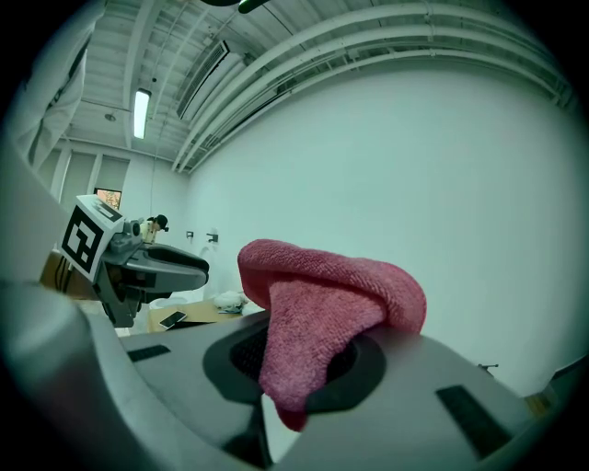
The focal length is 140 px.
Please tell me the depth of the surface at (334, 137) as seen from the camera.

0.820 m

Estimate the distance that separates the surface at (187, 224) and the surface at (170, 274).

3.221 m

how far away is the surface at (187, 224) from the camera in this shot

2.492 m

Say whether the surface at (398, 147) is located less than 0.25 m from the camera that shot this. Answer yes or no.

No

